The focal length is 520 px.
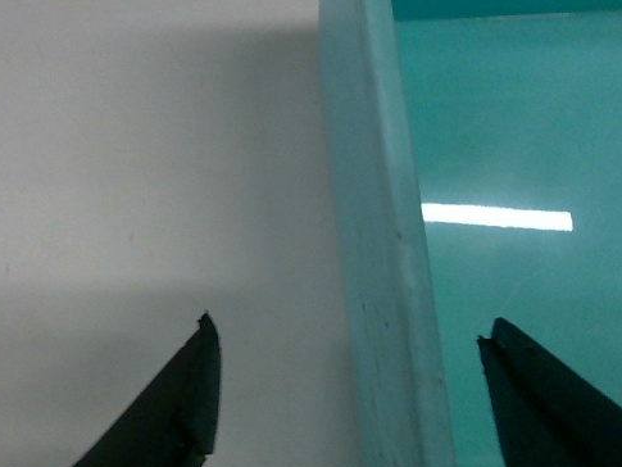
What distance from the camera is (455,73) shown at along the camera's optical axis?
0.169 metres

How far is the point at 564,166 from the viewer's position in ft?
0.575

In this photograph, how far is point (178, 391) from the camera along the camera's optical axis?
0.079 m

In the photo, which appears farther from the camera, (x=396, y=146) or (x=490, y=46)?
(x=490, y=46)

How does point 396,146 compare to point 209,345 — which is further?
point 209,345

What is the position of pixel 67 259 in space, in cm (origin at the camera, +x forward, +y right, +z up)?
(15.7, -7.4, -0.8)

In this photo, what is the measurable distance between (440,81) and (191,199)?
88 millimetres

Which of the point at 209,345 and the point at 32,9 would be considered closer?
the point at 209,345

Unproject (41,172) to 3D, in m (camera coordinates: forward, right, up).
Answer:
(0.162, -0.085, 0.019)

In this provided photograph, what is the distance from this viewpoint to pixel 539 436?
0.269ft

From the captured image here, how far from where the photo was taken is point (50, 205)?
6.31 inches

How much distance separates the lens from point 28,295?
6.07 inches

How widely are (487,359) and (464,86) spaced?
0.328 ft

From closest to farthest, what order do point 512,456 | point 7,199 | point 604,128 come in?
1. point 512,456
2. point 7,199
3. point 604,128

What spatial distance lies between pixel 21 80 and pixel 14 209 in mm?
44

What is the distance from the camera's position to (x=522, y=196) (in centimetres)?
16.8

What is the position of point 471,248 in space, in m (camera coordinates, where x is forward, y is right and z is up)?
(0.160, 0.049, -0.005)

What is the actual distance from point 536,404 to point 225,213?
0.355 feet

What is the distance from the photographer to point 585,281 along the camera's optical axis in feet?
0.548

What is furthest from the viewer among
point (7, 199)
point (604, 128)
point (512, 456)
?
point (604, 128)

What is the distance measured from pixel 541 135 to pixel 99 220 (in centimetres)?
14.6

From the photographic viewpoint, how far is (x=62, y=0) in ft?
0.576

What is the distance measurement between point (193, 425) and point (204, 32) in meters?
0.137
